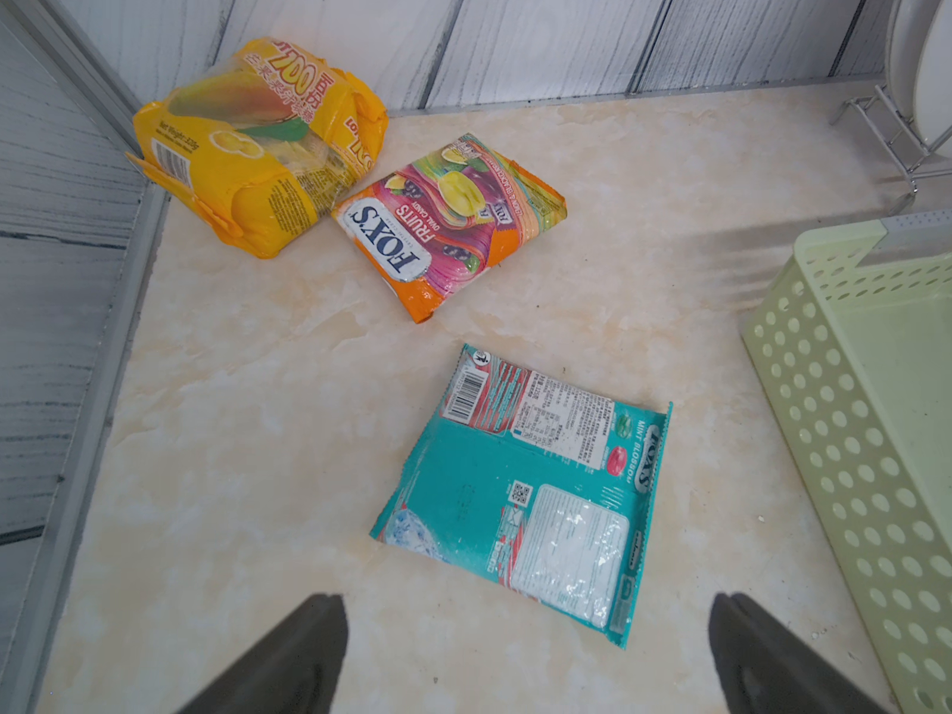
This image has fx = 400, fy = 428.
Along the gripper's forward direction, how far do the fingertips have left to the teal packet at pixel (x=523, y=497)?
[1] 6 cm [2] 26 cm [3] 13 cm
3
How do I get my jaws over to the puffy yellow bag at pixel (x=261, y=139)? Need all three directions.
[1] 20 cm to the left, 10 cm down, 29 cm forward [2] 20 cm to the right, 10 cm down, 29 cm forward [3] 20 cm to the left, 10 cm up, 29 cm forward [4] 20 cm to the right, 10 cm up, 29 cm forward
3
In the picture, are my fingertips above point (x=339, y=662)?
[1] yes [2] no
1
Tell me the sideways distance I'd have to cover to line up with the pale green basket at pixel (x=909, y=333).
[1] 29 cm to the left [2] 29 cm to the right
2
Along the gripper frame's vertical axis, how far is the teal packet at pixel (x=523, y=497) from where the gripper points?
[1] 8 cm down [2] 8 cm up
1
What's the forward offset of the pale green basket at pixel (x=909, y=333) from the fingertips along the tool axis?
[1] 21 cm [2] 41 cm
1
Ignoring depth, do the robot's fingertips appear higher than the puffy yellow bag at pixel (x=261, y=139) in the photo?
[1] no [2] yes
1
